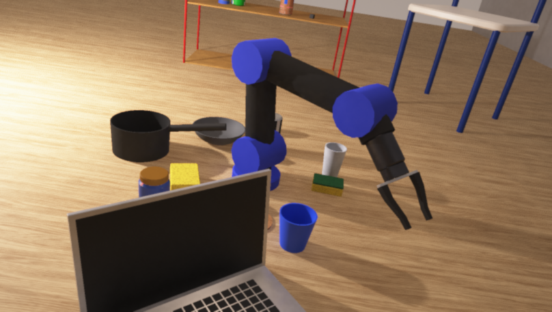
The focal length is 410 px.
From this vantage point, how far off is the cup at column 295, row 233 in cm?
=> 88.8 cm
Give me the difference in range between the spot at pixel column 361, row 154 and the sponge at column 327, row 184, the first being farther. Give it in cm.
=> 28.7 cm
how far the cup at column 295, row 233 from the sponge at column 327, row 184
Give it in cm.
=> 30.1 cm
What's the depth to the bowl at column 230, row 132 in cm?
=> 142.5 cm
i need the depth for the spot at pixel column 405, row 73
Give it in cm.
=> 264.0 cm
